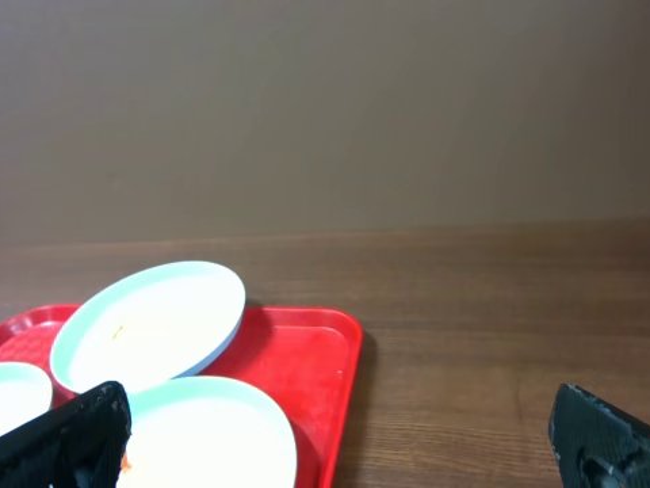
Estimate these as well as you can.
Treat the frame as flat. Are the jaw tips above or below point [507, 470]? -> Above.
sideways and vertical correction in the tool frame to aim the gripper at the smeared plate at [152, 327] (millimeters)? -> Left 196 mm; down 197 mm.
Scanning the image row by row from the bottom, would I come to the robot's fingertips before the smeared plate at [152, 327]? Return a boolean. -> True.
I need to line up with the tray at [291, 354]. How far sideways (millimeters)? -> Left 46 mm.
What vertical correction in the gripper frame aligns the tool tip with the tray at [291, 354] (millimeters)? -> Down 187 mm.
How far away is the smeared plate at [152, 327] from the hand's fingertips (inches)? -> 16.2 in.
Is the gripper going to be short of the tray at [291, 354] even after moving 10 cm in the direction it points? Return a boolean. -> True
